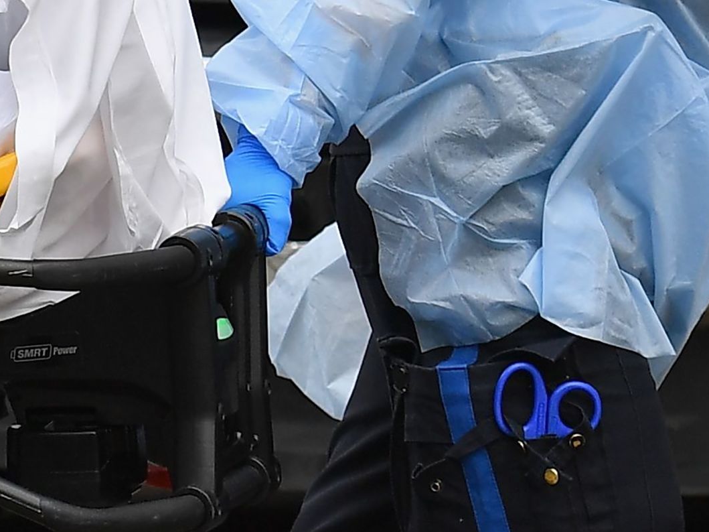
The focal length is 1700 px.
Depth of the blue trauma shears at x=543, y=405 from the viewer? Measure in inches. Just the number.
60.9
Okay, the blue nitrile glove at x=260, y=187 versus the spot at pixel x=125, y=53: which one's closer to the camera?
spot at pixel x=125, y=53
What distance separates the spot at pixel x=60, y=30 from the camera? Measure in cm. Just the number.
123.9
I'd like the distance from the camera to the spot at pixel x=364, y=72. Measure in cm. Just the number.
155.2
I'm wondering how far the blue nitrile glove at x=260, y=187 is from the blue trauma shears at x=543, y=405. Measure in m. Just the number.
0.326
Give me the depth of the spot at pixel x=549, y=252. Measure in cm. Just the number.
152.3
